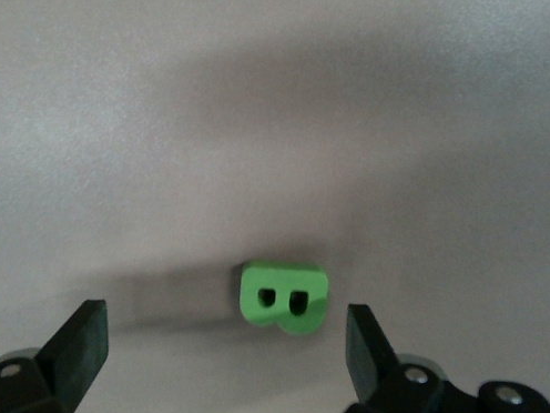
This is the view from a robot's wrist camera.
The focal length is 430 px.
Query: Sideways, where's the small green letter @ (284, 294) compared to the fingertips (cm)?
Result: 2.2 cm right
Query: Along the gripper frame's vertical axis, how far is the small green letter @ (284, 294) from where the gripper points (cm)?
Result: 1.4 cm up
